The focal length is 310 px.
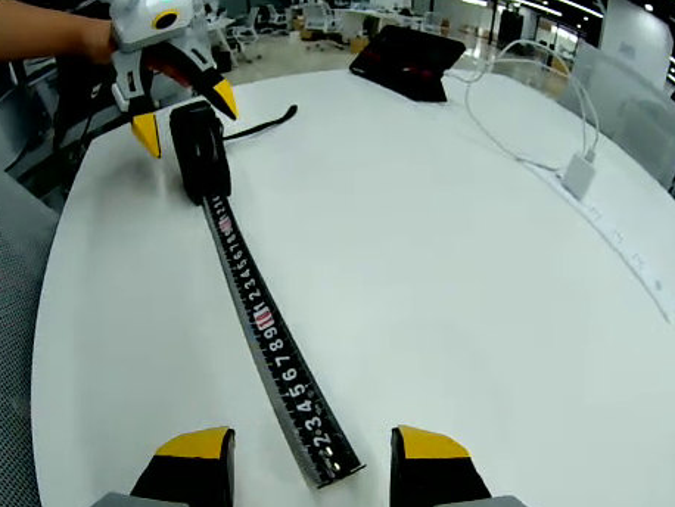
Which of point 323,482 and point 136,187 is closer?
point 323,482

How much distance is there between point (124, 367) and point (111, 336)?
0.099 ft

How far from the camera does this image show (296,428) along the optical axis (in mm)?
136

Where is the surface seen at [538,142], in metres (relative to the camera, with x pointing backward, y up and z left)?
(-0.417, 0.189, -0.336)

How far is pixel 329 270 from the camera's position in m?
0.220

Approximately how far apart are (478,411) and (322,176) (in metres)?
0.244

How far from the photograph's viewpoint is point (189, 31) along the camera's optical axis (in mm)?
257

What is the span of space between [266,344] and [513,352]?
161 millimetres

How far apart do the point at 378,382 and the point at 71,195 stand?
0.435 m

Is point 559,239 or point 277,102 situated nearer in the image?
point 559,239

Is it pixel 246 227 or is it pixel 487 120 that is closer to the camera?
pixel 246 227

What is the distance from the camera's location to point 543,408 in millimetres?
150

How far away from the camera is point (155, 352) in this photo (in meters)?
0.169

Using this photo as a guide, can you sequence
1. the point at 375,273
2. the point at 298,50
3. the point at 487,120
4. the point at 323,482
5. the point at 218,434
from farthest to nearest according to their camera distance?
the point at 298,50
the point at 487,120
the point at 375,273
the point at 323,482
the point at 218,434

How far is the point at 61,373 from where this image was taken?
0.480ft

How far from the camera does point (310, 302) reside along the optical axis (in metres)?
0.201

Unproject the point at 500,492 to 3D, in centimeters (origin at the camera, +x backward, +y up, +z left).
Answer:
(-11.7, -12.9, -9.5)

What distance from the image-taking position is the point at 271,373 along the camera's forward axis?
6.19 inches

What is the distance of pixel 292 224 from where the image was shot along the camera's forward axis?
251 mm

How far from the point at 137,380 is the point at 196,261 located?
10.1 centimetres

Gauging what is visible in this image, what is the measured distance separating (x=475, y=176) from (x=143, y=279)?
1.118 feet

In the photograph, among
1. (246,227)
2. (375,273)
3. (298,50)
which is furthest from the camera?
(298,50)

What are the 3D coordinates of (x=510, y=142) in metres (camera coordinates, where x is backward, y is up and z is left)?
(-0.398, 0.170, -0.262)
